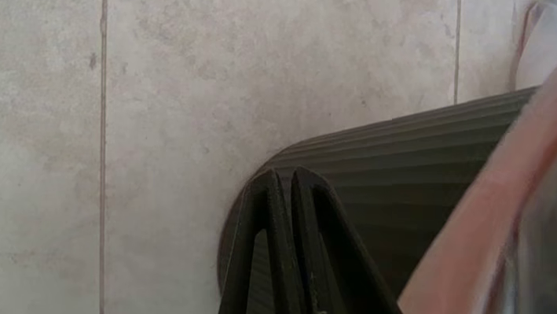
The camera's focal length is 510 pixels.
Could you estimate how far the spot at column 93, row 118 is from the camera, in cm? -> 34.8
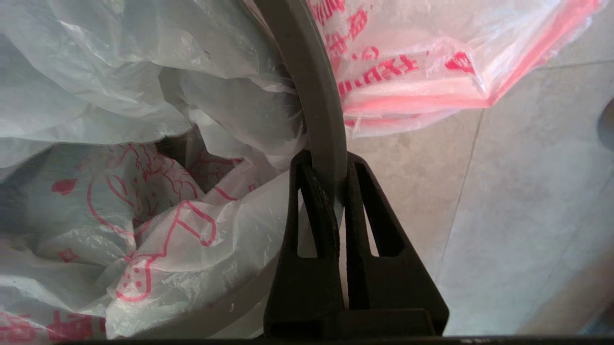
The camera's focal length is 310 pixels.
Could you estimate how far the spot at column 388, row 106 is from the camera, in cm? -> 22.8
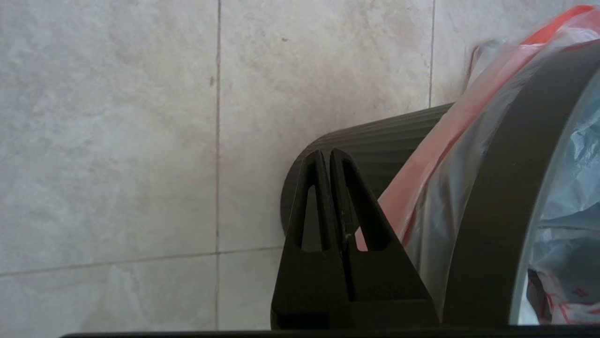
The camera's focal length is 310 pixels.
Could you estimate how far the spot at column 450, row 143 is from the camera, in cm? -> 13.2
